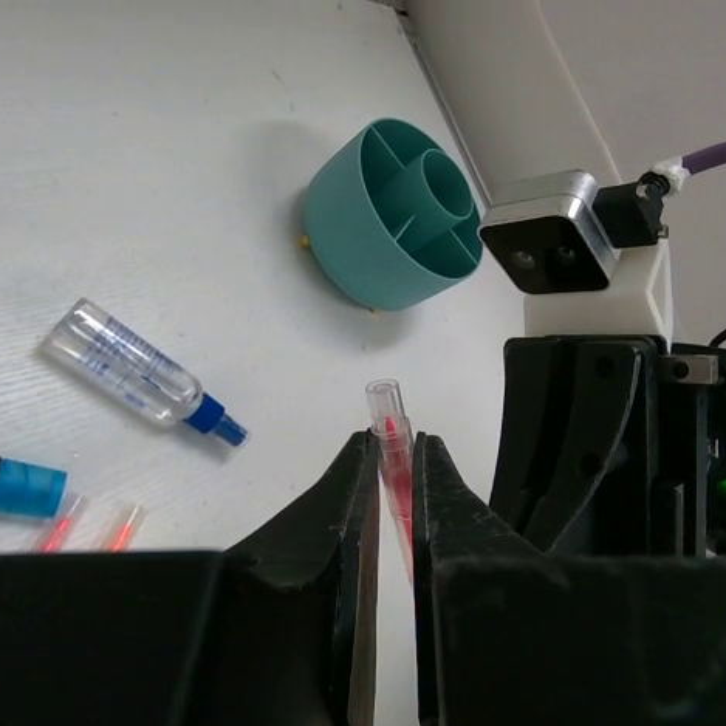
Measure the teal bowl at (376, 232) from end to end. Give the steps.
Real span ≈ 13.7 cm
Edge pixels: (335, 155), (449, 286)
Apparent span = √((449 − 335)² + (286 − 155)²) = 174 px
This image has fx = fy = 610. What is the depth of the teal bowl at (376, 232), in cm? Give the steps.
Distance from the camera = focal length × real span / apparent span = 610 × 13.7 / 174 = 48.0 cm
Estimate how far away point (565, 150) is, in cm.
75.6
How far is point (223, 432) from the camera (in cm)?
39.3
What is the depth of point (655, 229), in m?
0.21
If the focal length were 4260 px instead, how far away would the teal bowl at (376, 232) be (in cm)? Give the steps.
Distance from the camera = focal length × real span / apparent span = 4260 × 13.7 / 174 = 335.4 cm
